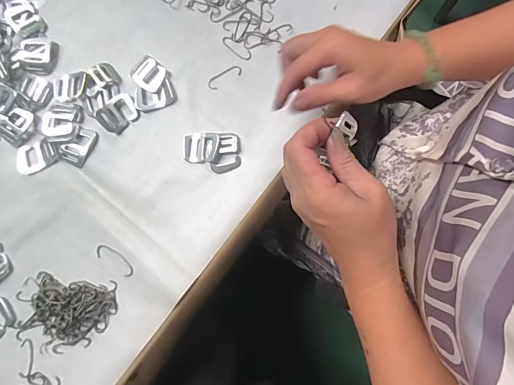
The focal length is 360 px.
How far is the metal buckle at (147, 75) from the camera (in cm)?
42.5
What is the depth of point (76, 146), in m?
0.412
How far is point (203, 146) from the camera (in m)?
0.399
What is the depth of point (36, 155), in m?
0.408
